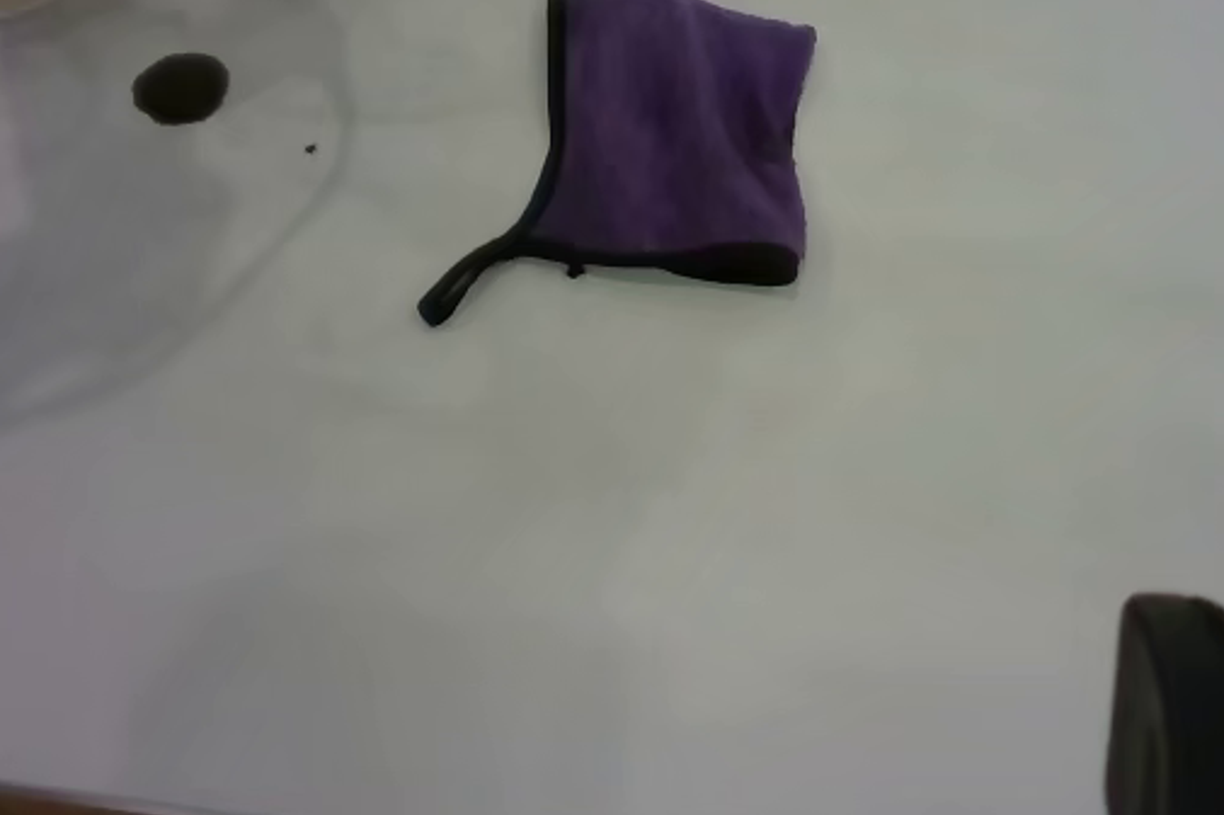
Query: After a horizontal mirror of the image, is the rag near [675, 137] found to the left or right of the stain near [180, 86]?
Result: Left
Query: Does the stain near [180, 86] come before or after the image centre in a left-to-right scan?
Result: Before
